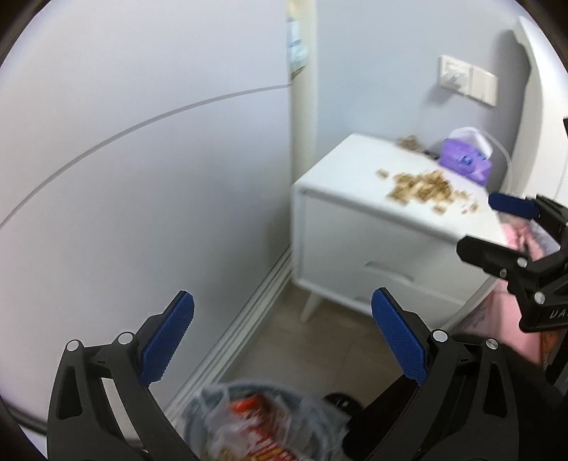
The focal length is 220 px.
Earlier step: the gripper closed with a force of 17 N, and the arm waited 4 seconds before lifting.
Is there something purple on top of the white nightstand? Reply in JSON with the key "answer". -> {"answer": "yes"}
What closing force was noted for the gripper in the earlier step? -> 17 N
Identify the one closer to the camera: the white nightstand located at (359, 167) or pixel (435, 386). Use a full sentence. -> Checking the white nightstand located at (359, 167) against pixel (435, 386), the one with less depth is pixel (435, 386).
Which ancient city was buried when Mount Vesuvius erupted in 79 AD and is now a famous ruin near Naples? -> Pompeii
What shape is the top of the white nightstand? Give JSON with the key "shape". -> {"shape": "rectangular"}
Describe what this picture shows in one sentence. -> A black gripper with blue pads is in a room with a white nightstand that has small tan crumpled pieces and a purple packet on top, and a clear bin of litter sits on the floor.
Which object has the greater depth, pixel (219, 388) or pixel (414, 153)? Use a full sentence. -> In this photo, of pixel (219, 388) and pixel (414, 153), the more distant one is pixel (414, 153).
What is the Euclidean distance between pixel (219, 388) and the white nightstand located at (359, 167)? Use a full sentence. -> The vector from pixel (219, 388) to the white nightstand located at (359, 167) has a length of 47.0 cm.
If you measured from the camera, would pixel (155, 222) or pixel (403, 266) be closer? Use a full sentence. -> Between pixel (403, 266) and pixel (155, 222), the nearer to the camera turns out to be pixel (155, 222).
